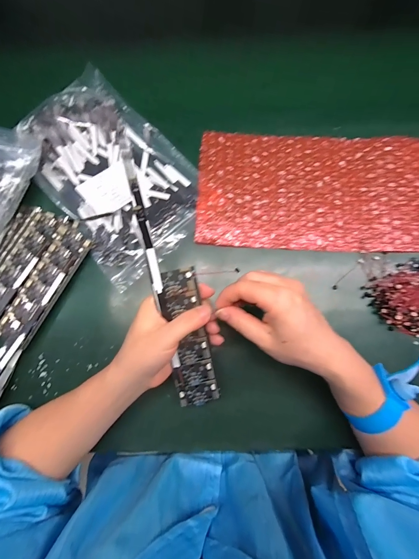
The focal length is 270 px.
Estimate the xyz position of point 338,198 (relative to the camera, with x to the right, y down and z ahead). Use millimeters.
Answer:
(146, -93, 307)

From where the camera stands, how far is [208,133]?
12.73 inches

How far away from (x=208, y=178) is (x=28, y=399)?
30.5cm

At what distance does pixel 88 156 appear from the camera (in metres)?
0.319

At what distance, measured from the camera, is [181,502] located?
0.800 feet

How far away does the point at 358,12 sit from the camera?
20.13 inches

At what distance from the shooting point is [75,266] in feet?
0.962

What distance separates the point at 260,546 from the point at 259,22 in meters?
0.823

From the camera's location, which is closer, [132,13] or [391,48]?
[391,48]

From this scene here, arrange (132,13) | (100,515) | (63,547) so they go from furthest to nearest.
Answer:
(132,13) > (100,515) > (63,547)

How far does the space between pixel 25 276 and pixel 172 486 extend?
26.0 cm

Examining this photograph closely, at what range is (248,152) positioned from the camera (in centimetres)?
31.9

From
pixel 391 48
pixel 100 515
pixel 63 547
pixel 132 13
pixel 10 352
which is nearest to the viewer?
pixel 63 547

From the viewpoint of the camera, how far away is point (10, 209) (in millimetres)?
297

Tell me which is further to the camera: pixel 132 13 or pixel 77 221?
pixel 132 13

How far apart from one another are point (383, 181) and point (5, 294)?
0.436 meters

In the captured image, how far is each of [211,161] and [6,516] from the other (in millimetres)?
363

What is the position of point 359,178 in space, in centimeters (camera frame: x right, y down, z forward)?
(17.4, -11.7, 31.2)

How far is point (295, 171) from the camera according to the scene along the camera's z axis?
0.313m

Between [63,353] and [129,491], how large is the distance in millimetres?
146

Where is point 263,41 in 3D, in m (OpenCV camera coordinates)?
(0.115, -0.506, 0.571)

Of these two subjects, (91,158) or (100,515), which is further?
(91,158)

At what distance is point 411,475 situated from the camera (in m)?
0.193
